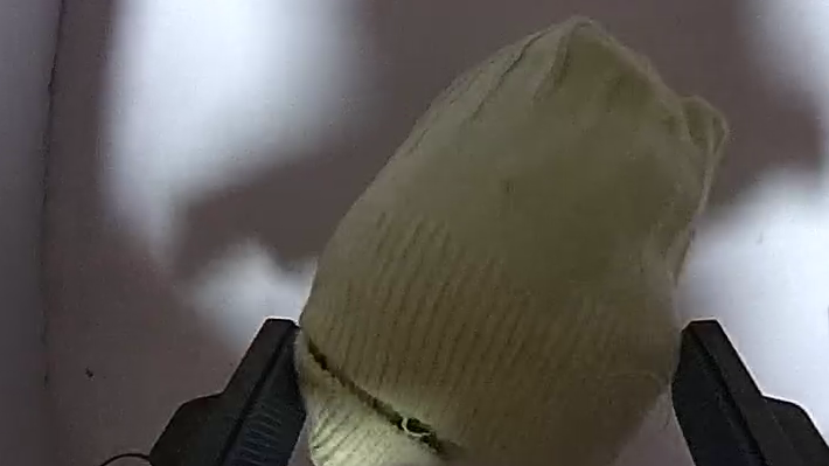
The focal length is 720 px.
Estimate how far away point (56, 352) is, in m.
0.157
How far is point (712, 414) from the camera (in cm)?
9.2
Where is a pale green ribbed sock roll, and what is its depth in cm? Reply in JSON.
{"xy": [507, 261], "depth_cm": 10.2}
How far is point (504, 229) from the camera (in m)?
0.104
